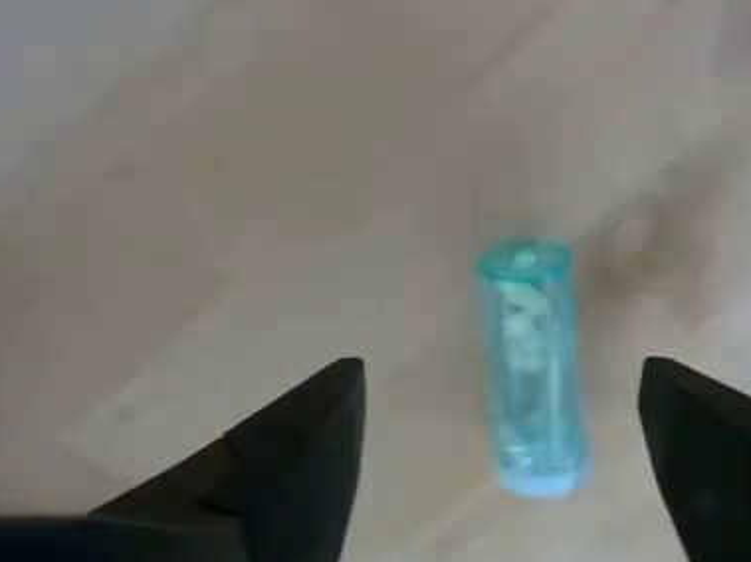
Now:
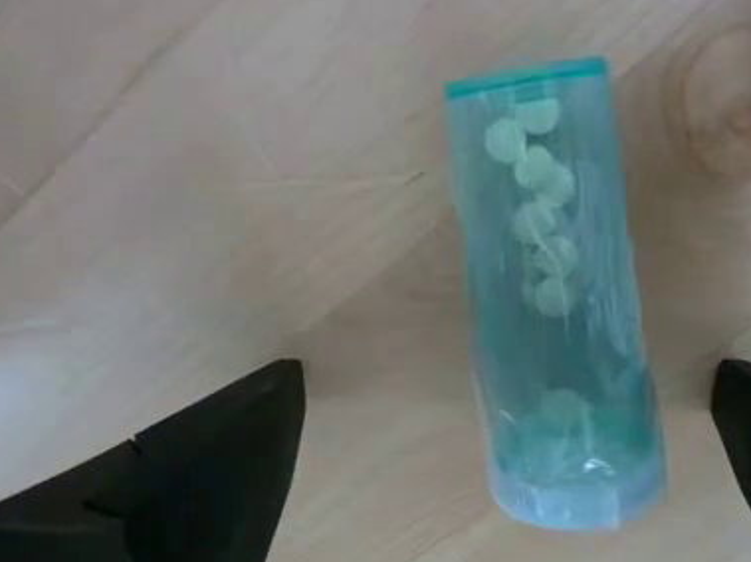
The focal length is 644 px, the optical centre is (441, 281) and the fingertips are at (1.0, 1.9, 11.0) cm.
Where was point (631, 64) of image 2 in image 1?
[581, 237]
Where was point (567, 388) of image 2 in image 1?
[539, 413]
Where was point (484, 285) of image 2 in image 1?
[496, 358]
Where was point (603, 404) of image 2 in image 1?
[556, 419]
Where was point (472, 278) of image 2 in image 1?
[489, 354]
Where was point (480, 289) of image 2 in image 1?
[493, 360]
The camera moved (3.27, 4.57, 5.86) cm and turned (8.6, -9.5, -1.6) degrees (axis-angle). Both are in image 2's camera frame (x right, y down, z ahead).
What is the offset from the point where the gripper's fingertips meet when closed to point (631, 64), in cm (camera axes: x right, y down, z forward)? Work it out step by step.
In image 1: (581, 237)
Lens distortion: small
Without the rotation = (581, 237) rotated by (-8.6, 9.5, 1.6) degrees = (698, 340)
Disparity in y = 340 - 64 = 276 px
Pixels from centre = 340 - 281 = 59 px
Depth = (focal length * move down - pixels from centre * move ahead) / disparity = (644 * 4.57 - 59 * 5.86) / 276 = (2943.08 - 345.74) / 276 = 2597.34 / 276 = 9.4 cm
Right of the camera = (x - centre x) * depth / focal length = (631 - 441) * 9.4 / 644 = 2.8 cm
Down from the camera = (y - centre y) * depth / focal length = (64 - 281) * 9.4 / 644 = -3.2 cm
From the fingertips = (right, down, depth) - fingertips = (2.8, -3.2, 9.4) - (1.0, 1.9, 11.0) = (1.8, -5.1, -1.6) cm
If I closed now, would that point be between the fingertips? no
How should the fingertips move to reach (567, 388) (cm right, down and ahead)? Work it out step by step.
In image 1: (539, 413)
Lens distortion: small
Without the rotation = (539, 413) rotated by (-8.6, 9.5, 1.6) degrees = (654, 530)
Disparity in y = 530 - 388 = 142 px
Pixels from centre = 530 - 281 = 249 px
Depth = (focal length * move down - pixels from centre * move ahead) / disparity = (644 * 4.57 - 249 * 5.86) / 142 = (2943.08 - 1459.14) / 142 = 1483.94 / 142 = 10.5 cm
Right of the camera = (x - centre x) * depth / focal length = (567 - 441) * 10.5 / 644 = 2.1 cm
Down from the camera = (y - centre y) * depth / focal length = (388 - 281) * 10.5 / 644 = 1.7 cm
From the fingertips = (right, down, depth) - fingertips = (2.1, 1.7, 10.5) - (1.0, 1.9, 11.0) = (1.1, -0.2, -0.5) cm
If I closed now, would that point be between the fingertips? yes
